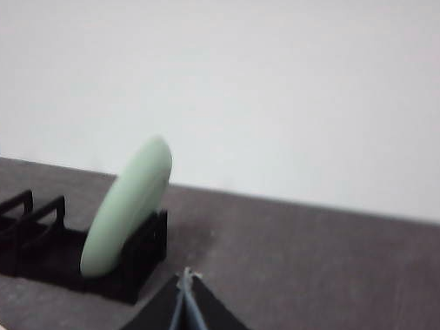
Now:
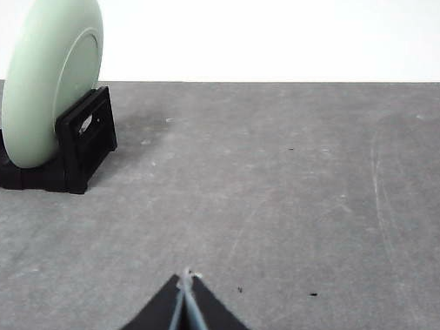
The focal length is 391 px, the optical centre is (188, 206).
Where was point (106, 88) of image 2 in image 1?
[165, 212]
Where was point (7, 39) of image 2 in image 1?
[84, 139]
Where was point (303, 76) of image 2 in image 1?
[339, 202]
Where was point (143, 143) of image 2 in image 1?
[188, 256]
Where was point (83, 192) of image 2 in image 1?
[133, 304]
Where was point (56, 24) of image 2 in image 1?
[139, 180]
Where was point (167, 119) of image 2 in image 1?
[212, 233]
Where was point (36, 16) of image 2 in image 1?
[126, 174]
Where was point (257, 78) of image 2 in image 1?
[297, 198]
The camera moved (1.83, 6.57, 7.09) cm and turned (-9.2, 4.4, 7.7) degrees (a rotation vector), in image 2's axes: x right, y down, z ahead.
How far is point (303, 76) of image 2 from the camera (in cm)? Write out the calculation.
Same point in image 1: (339, 202)
Lens distortion: small
Without the rotation = (339, 202) rotated by (9.2, -4.4, -7.7) degrees = (302, 121)
Disparity in y = 121 − 76 = 45 px
Pixels from centre = 121 − 206 = -85 px
Depth = (focal length × move down − pixels from centre × move ahead) ÷ disparity = (391 × 6.57 − (-85) × 7.09) ÷ 45 = (2568.87 − (-602.65)) ÷ 45 = 3171.52 ÷ 45 = 70.5 cm
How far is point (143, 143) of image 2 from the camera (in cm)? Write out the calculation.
Same point in image 1: (188, 256)
Lens distortion: small
Without the rotation = (188, 256) rotated by (9.2, -4.4, -7.7) degrees = (161, 195)
Disparity in y = 195 − 143 = 52 px
Pixels from centre = 195 − 206 = -11 px
Depth = (focal length × move down − pixels from centre × move ahead) ÷ disparity = (391 × 6.57 − (-11) × 7.09) ÷ 52 = (2568.87 − (-77.99)) ÷ 52 = 2646.86 ÷ 52 = 50.9 cm
